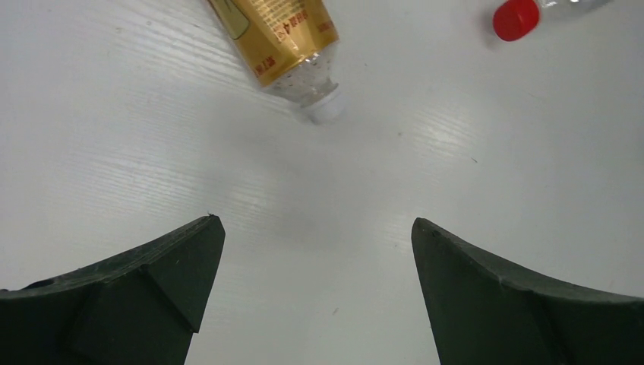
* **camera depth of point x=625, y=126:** 376 mm
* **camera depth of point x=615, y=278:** 446 mm
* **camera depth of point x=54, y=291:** 63 mm
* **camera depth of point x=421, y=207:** 332 mm
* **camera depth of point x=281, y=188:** 290 mm
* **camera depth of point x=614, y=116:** 368 mm
